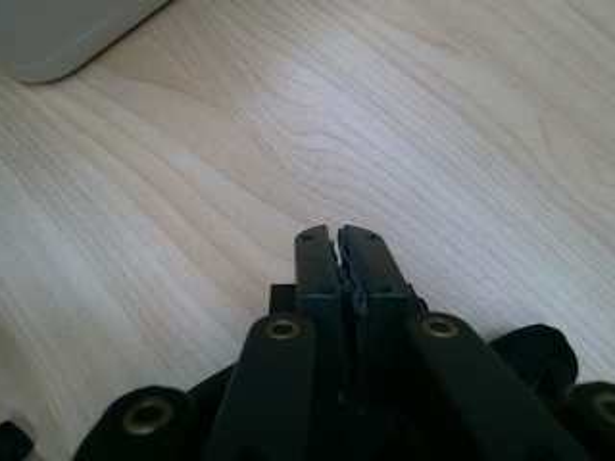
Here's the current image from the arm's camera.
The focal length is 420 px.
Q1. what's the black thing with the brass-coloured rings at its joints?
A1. it's a robot gripper with two fingers.

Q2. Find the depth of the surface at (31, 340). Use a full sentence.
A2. The surface at (31, 340) lies at roughly 15.9 cm from the camera.

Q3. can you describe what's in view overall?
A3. a black gripper with its two fingers nearly closed reaches in from the bottom over a pale surface with a wavy wood grain. part of a grey object with a rounded corner shows at the top left, and there's a small dark thing at the bottom left edge. the middle of the surface is otherwise bare.

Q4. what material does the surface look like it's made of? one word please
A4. wood

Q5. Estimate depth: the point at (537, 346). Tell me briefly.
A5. The point at (537, 346) sits 13.7 cm from the camera.

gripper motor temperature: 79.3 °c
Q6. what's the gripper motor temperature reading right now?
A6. the gripper motor is reading 79.3 °c.

